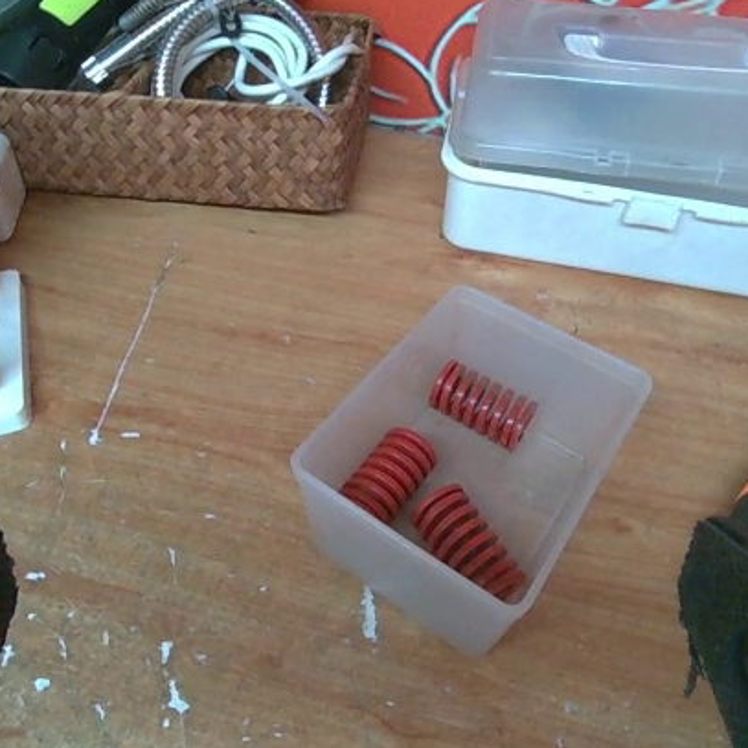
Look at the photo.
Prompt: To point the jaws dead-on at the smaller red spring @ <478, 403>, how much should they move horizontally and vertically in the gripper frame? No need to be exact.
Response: 7 centimetres to the right / 14 centimetres down

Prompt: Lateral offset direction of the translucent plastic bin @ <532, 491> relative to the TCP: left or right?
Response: right

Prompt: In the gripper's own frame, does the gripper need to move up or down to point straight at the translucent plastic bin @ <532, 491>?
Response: down

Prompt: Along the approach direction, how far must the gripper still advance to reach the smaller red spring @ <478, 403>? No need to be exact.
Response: approx. 25 centimetres

